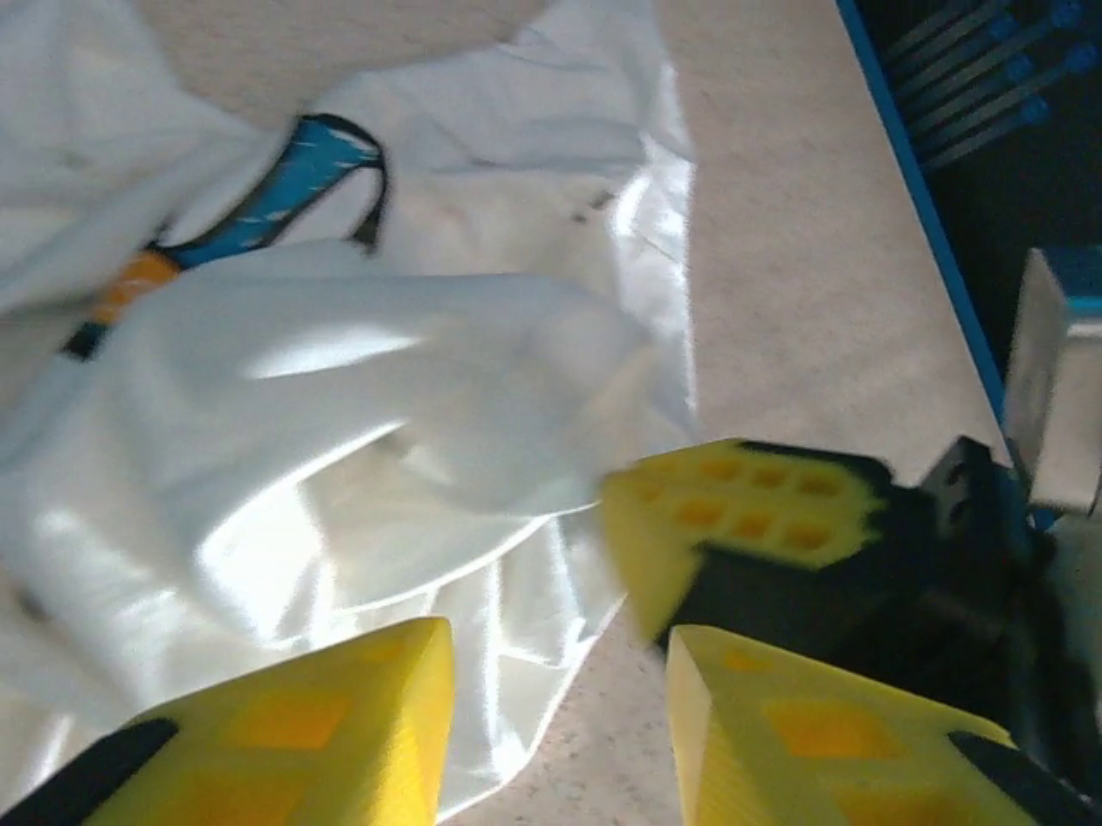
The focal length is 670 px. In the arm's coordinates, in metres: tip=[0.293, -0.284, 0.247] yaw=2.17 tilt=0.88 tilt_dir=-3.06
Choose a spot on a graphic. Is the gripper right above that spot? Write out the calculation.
Graphic: pixel (328, 150)
Where the gripper would land: (289, 609)
Offset right in the picture ≈ -0.011 m (as if seen from straight overhead; perspective puts the point's pixel right of the landing spot)
Offset up in the picture ≈ 0.197 m
Picture right, in the arm's axes = (cos(yaw), sin(yaw)) = (cos(2.17), sin(2.17)) = (-0.564, 0.826)
Picture up, in the arm's axes = (-sin(yaw), cos(yaw)) = (-0.826, -0.564)
Move = offset right × picture right + offset up × picture up = -0.011 × (-0.564, 0.826) + 0.197 × (-0.826, -0.564) = (-0.157, -0.120) m
Target = tip + move = (0.293, -0.284) + (-0.157, -0.120) = (0.136, -0.404) m
Distance to move = √((-0.157)² + (-0.120)²) = 0.198 m
Lined up (within 0.02 m)? 0.198 ≥ 0.02, so no
